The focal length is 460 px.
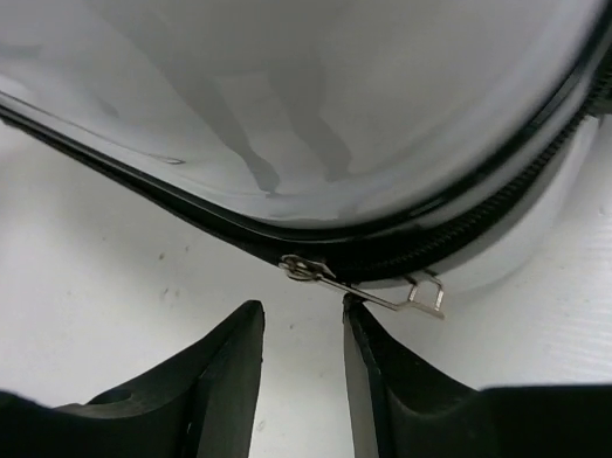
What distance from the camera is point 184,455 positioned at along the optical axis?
63 mm

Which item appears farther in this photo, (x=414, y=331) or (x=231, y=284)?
(x=231, y=284)

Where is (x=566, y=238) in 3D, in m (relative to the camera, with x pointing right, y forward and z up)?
(0.121, 0.209, -0.005)

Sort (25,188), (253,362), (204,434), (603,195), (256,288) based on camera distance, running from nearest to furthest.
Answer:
(204,434), (253,362), (603,195), (256,288), (25,188)

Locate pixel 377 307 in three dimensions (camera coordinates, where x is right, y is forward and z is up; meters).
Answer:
(0.038, 0.247, -0.043)

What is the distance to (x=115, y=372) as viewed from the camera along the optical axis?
33.4cm

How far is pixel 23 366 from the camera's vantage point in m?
0.39

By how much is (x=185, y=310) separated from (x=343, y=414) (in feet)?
0.43

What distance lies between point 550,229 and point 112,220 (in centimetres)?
31.6

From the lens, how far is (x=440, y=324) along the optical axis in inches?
8.95

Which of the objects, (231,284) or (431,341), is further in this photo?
(231,284)

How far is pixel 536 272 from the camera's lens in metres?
0.21

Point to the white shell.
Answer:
(294, 82)

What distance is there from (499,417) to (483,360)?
201 mm

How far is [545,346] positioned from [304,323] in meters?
0.13

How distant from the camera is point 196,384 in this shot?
0.08 metres

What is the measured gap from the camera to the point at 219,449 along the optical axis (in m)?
0.08

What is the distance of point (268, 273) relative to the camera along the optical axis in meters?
0.29
